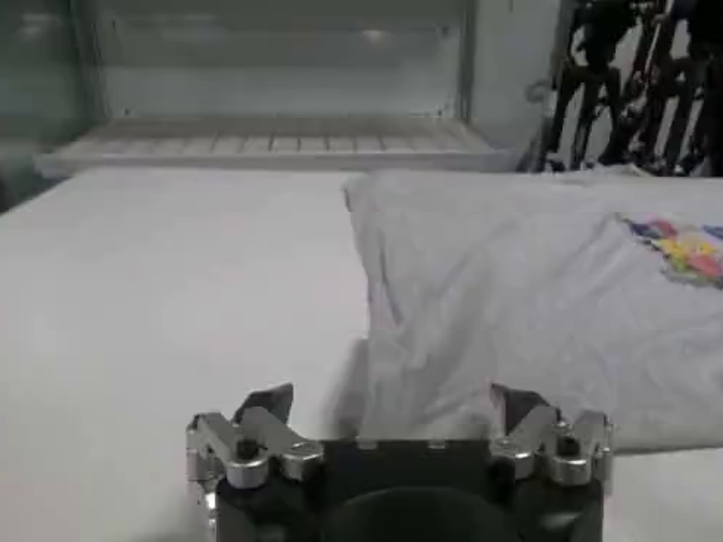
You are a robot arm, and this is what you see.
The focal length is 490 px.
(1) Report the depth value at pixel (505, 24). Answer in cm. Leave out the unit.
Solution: 101.2
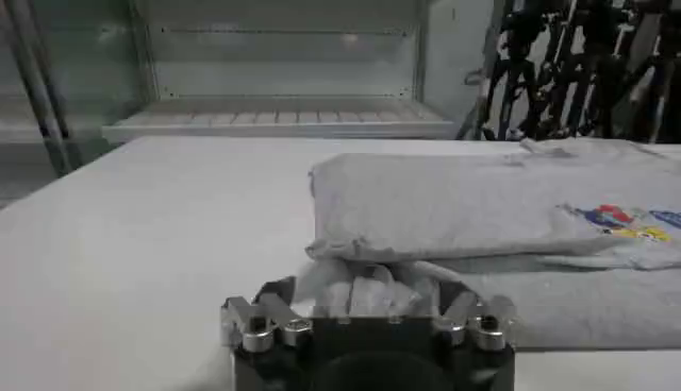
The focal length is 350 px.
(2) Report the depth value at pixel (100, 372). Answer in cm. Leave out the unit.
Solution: 18.8
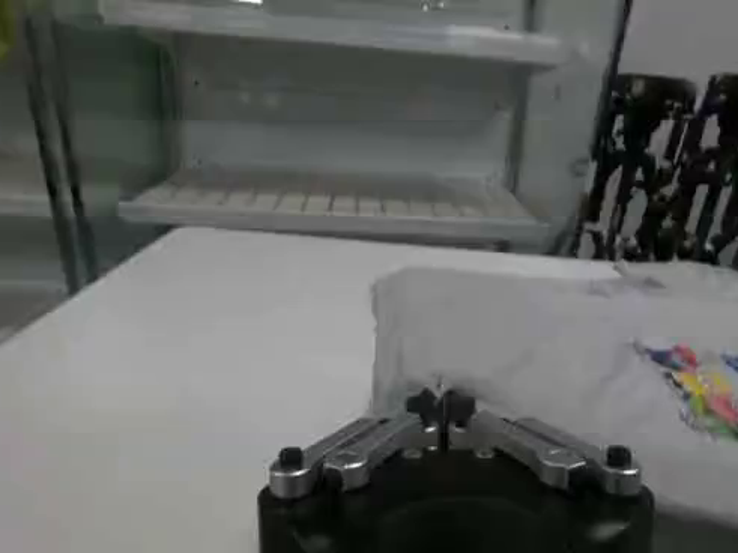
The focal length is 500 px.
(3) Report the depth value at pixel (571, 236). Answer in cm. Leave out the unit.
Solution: 98.1
